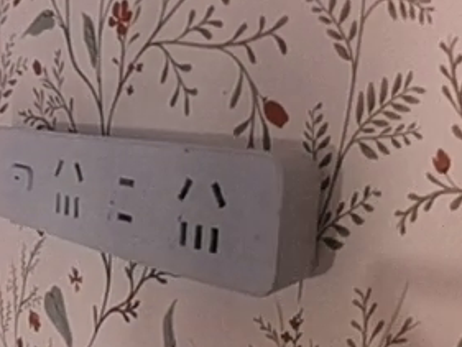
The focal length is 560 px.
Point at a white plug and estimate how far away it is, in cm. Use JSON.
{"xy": [224, 217], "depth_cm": 16.9}
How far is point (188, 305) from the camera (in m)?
0.21
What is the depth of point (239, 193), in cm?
16.6
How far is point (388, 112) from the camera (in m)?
0.16
